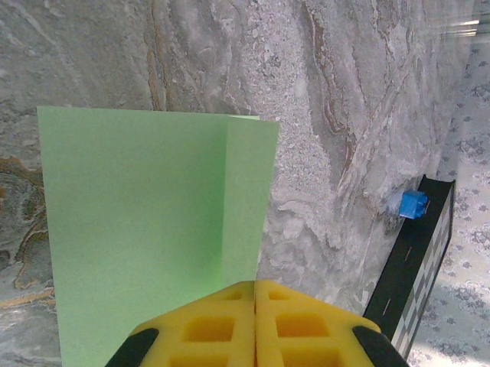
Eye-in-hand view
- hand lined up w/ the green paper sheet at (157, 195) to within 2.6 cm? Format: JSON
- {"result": false}
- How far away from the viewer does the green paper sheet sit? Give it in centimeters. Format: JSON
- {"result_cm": 10.9}
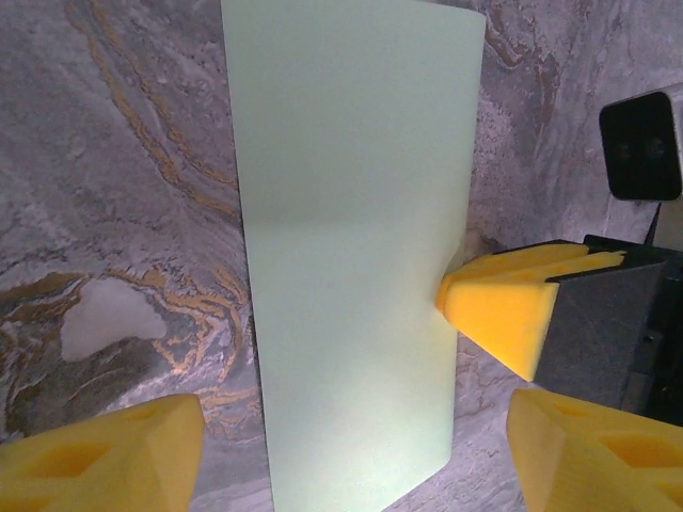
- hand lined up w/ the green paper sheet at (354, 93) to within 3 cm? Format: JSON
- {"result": false}
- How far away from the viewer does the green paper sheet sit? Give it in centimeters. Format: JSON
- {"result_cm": 12.2}
